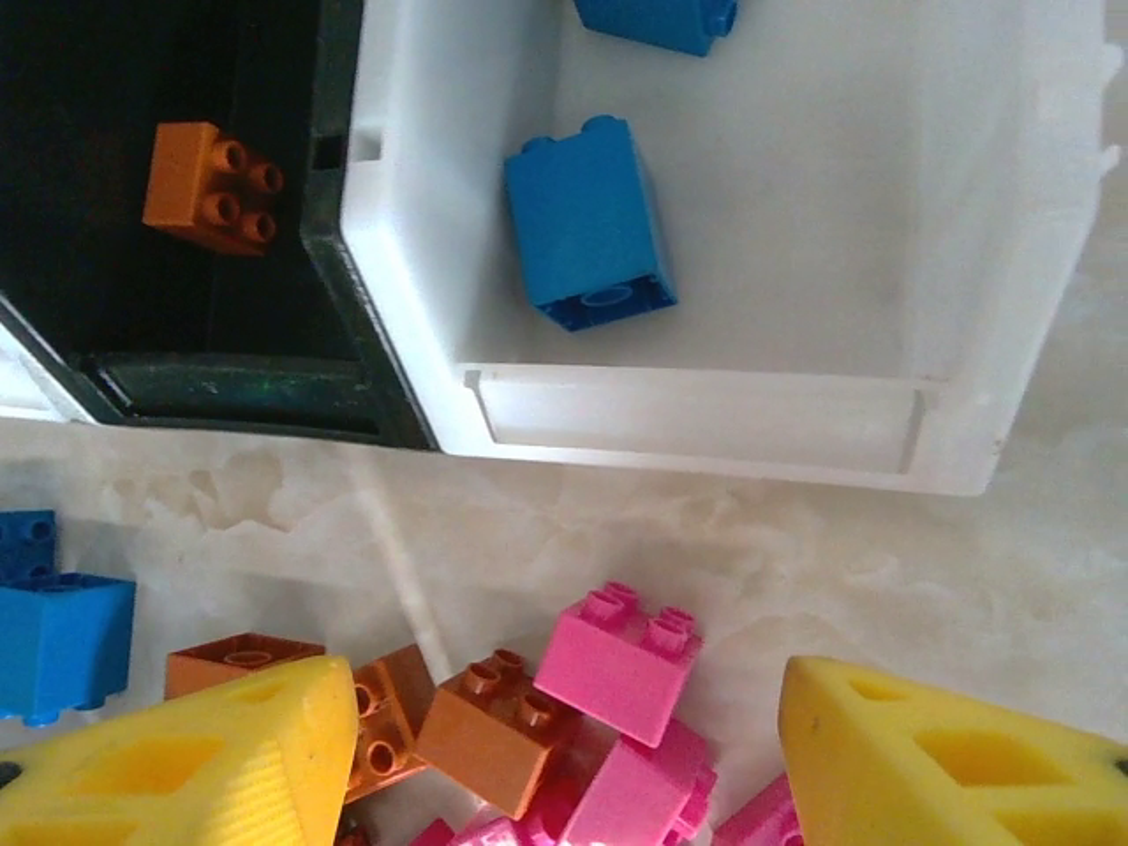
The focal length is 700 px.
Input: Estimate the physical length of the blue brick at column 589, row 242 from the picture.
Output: Around 0.047 metres.
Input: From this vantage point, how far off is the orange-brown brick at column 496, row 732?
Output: Around 0.163 metres.
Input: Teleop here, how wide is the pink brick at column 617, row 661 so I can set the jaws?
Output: Around 0.032 metres.
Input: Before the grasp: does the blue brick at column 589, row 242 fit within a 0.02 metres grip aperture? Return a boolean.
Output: False
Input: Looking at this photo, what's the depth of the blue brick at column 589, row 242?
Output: Around 0.161 metres.
